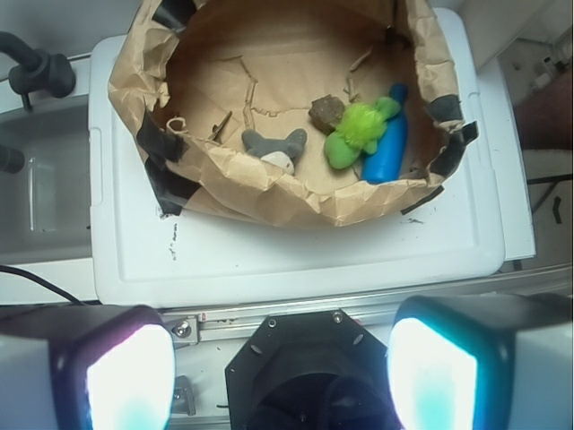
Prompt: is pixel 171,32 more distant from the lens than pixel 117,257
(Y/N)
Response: N

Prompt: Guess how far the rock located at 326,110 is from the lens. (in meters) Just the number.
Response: 0.278

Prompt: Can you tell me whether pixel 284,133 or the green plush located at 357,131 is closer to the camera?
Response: green plush located at 357,131

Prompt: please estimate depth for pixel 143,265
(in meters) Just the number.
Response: 0.288

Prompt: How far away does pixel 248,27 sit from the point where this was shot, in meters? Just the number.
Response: 0.295

